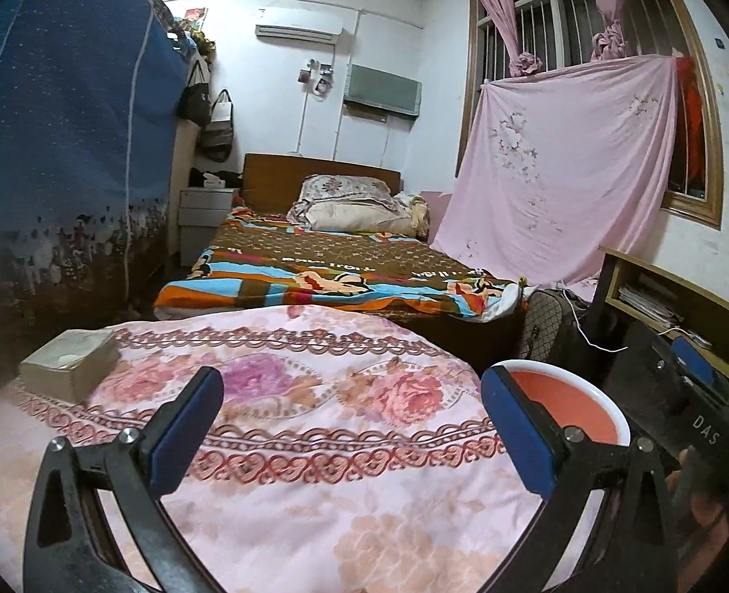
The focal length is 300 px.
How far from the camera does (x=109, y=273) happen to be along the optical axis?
843mm

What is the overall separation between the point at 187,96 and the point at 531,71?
205.2cm

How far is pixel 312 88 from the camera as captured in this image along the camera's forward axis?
7.200ft

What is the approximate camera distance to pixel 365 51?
2166 millimetres

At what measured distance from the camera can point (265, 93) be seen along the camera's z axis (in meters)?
2.09

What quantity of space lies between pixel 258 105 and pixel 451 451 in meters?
2.79

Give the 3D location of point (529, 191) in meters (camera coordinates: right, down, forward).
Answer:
(0.862, -0.533, 1.325)

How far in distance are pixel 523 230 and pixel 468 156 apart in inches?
28.00

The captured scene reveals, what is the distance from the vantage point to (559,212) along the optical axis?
1157 millimetres

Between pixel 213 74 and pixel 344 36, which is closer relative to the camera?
pixel 213 74

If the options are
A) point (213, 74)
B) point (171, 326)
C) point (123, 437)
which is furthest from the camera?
point (213, 74)

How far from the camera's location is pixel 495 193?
1.56 m

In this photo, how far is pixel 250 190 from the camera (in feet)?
7.50

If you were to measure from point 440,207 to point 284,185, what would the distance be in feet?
4.24

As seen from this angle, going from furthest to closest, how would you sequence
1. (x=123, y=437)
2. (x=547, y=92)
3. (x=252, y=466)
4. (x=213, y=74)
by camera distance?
(x=213, y=74), (x=547, y=92), (x=252, y=466), (x=123, y=437)

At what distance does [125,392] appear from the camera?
21.5 cm

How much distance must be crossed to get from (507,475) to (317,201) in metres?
2.15

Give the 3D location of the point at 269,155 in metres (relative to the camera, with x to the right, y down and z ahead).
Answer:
(-0.791, -1.192, 2.262)

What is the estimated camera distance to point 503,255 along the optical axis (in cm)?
150.8

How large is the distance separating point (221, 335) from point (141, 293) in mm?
1272

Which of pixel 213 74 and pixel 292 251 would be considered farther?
pixel 213 74

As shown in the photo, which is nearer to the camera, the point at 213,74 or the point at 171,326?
the point at 171,326

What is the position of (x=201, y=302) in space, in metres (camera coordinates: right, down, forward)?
(-0.363, 0.017, 0.605)
